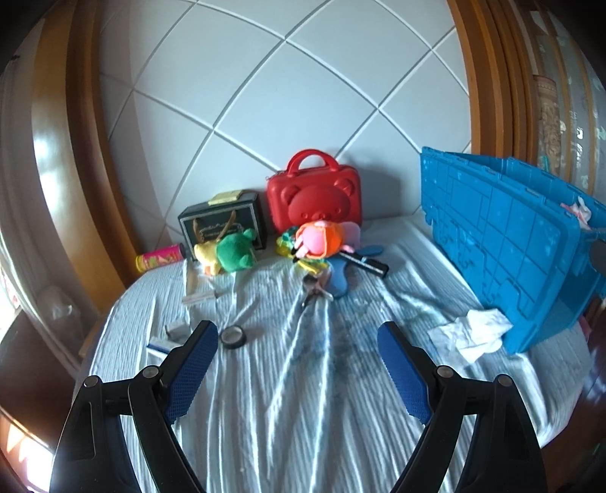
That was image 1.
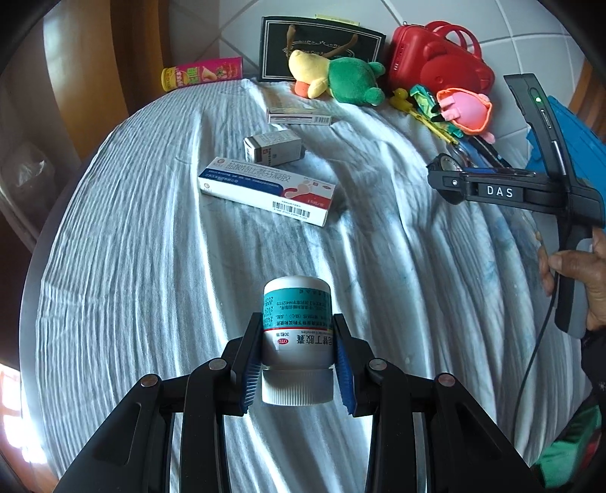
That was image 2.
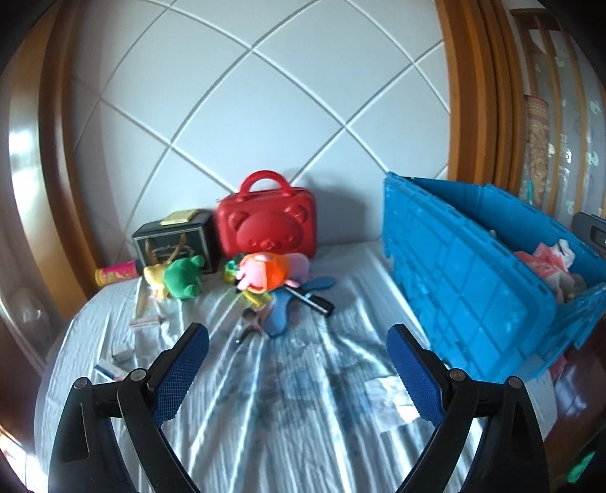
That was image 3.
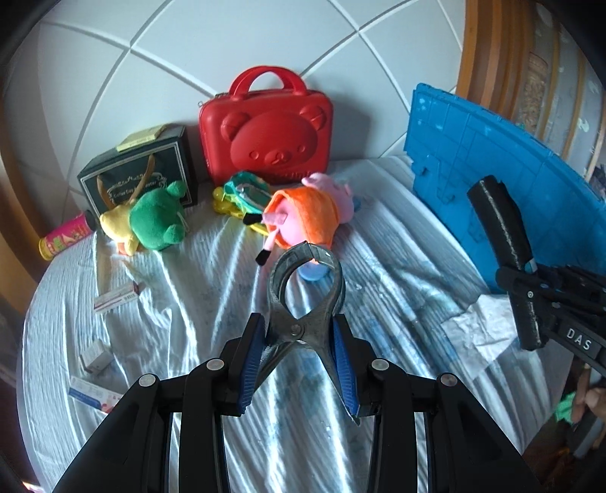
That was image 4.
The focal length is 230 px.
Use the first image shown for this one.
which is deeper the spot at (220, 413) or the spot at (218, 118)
the spot at (218, 118)
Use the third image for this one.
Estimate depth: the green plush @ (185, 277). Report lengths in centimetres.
~58.4cm
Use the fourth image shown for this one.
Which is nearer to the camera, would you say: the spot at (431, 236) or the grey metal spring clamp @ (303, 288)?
the grey metal spring clamp @ (303, 288)
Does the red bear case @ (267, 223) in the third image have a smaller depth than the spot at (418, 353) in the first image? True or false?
false
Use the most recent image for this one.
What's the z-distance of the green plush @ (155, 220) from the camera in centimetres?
~35.6cm
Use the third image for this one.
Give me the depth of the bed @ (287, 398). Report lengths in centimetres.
~36.3cm
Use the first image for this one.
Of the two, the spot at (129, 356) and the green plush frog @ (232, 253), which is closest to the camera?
the spot at (129, 356)
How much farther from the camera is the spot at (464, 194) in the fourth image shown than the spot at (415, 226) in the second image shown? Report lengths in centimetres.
12.2cm
